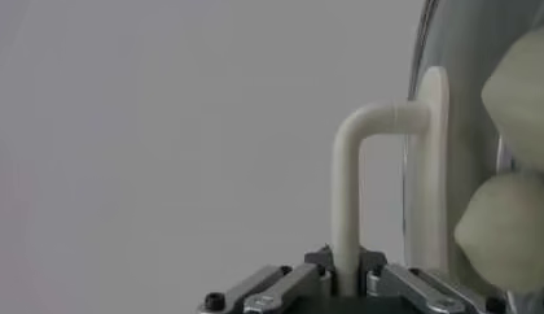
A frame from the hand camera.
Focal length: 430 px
<question>Please tell me the depth of the point at (16, 100) as seen from the camera. I need it in centimeters.</question>
<answer>58.9 cm.</answer>
<question>I want to know how far the point at (56, 269) is from the camera. I need it in centimeters.</question>
<answer>56.2 cm.</answer>
<question>need distance the point at (74, 274) to the point at (232, 169)
I need it in centimeters.</question>
<answer>23.2 cm.</answer>
<question>How far is the point at (7, 278) from me, looking through this camera? I need it in centimeters.</question>
<answer>56.7 cm.</answer>
<question>how far the point at (16, 100) from the point at (23, 42)
I need it in centimeters.</question>
<answer>7.7 cm.</answer>
<question>Check: the point at (23, 42) nearer than 40 cm to camera?</question>
<answer>No.</answer>
